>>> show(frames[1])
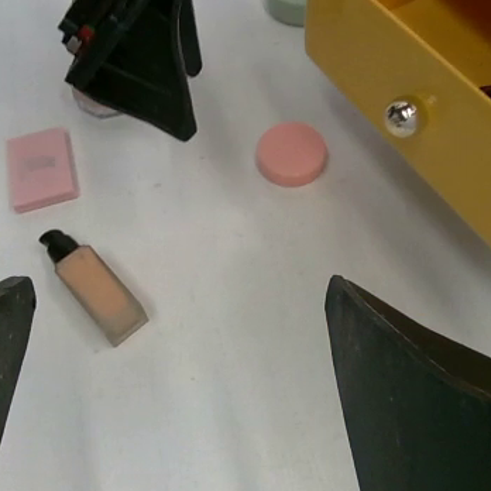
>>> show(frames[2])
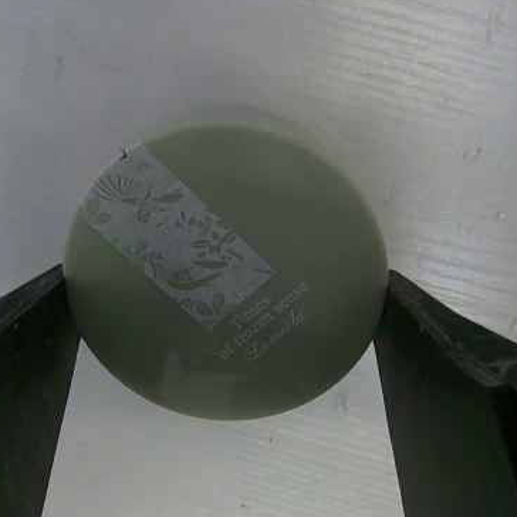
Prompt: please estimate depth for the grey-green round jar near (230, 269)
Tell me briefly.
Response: Approximately 0.127m.

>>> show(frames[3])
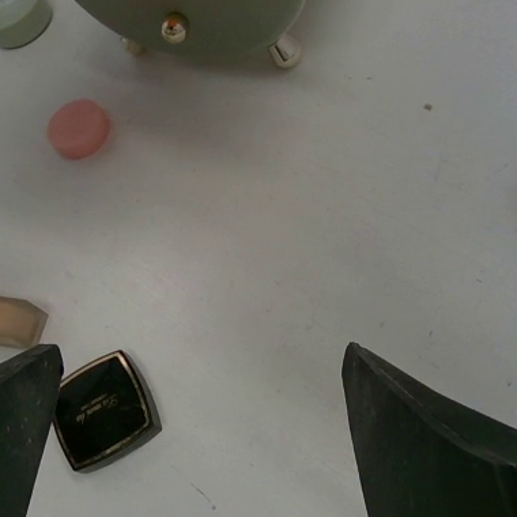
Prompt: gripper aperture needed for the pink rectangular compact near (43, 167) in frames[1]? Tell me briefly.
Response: I'd put it at 0.055m.

